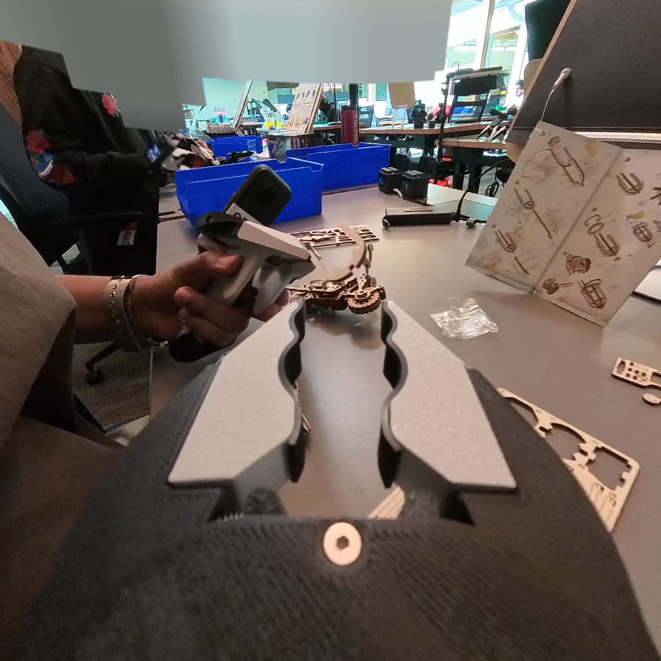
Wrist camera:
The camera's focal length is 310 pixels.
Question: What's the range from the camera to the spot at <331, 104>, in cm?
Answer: I'd estimate 490.8 centimetres.

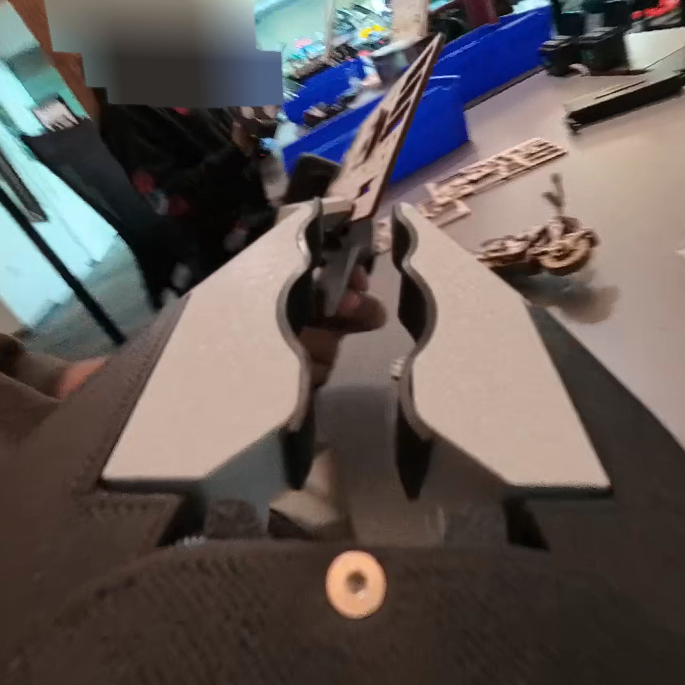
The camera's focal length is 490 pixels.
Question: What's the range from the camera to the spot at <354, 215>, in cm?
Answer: I'd estimate 22.3 centimetres.

